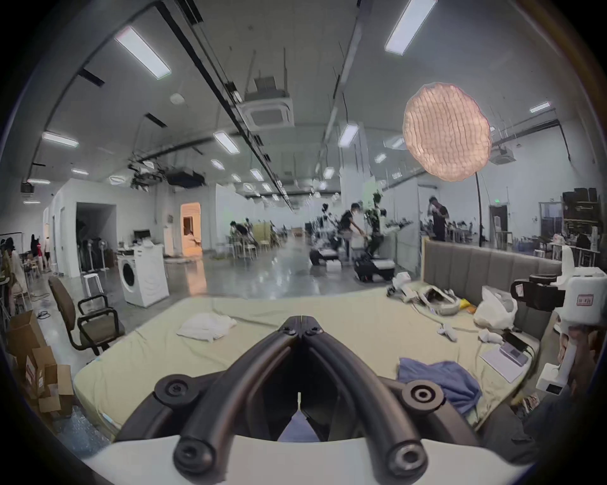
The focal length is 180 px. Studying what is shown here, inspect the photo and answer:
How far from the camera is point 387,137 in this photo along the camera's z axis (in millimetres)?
6680

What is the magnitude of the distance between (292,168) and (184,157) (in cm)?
536.3

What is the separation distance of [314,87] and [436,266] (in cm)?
562.3

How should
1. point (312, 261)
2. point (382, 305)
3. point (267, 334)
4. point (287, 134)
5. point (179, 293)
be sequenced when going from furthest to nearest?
point (287, 134) → point (312, 261) → point (179, 293) → point (382, 305) → point (267, 334)

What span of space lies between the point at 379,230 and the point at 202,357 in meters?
2.865

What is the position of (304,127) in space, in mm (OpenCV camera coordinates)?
(40, -4692, 6268)

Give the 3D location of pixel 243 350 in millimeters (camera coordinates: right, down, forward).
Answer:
(-250, 448, 636)

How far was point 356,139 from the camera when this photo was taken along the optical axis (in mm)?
6077

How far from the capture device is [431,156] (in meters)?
1.192

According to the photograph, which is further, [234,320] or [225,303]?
[225,303]

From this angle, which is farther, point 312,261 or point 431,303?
point 312,261

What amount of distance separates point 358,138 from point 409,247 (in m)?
5.155

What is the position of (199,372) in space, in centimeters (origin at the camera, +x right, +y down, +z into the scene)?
(-38.0, 47.2, 46.5)

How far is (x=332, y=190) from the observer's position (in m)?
8.500

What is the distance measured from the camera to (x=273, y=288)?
2.894 m

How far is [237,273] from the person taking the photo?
396.3 cm

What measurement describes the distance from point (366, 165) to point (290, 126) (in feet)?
12.806

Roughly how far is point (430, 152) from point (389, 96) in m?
5.109

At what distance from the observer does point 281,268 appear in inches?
169.51

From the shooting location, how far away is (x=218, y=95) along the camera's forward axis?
2.368m

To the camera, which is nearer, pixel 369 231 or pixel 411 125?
pixel 411 125

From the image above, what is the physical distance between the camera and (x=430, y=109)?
35.99 inches

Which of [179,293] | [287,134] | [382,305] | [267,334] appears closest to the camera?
[267,334]
